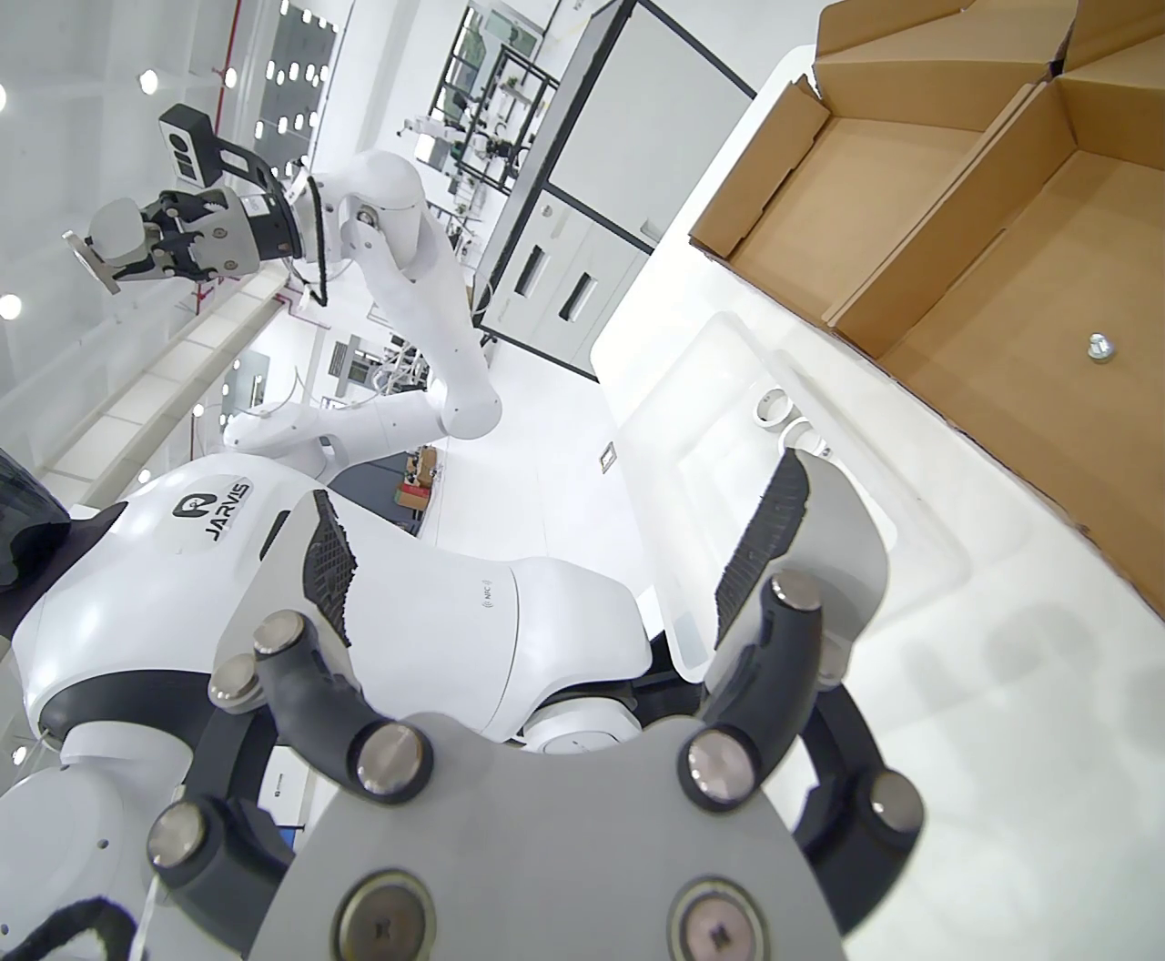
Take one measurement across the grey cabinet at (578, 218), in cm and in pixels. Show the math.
True size ≈ 72.6 cm
Opposite edges: (508, 340), (687, 31)
Size in pixels = √((687 - 508)² + (340 - 31)²) = 357 px
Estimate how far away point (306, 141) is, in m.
5.025
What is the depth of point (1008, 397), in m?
0.272
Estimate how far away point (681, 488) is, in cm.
55.7
